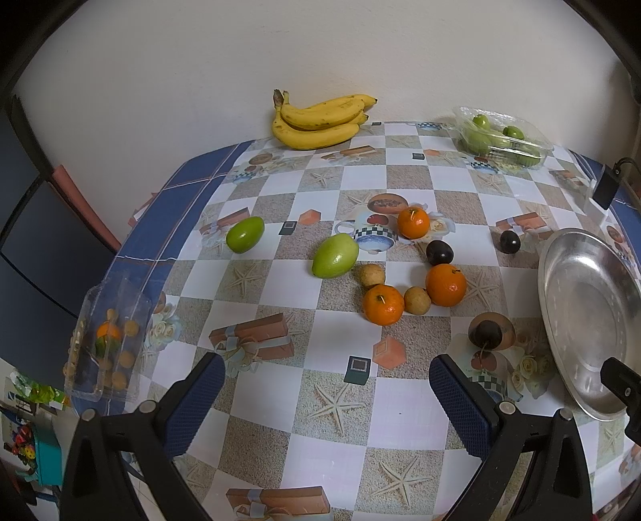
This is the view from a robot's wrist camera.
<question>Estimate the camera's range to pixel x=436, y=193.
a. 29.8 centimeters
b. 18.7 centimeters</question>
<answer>a</answer>
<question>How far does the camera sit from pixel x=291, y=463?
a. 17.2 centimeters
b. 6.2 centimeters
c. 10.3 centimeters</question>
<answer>a</answer>
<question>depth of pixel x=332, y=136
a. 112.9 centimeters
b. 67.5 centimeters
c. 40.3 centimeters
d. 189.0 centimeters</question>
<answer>c</answer>
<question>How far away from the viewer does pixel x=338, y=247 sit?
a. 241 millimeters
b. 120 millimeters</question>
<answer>a</answer>
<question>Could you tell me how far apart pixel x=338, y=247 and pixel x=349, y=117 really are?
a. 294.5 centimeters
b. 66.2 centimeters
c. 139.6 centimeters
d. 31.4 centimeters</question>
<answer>d</answer>
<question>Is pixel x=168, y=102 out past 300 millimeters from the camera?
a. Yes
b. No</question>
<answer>a</answer>
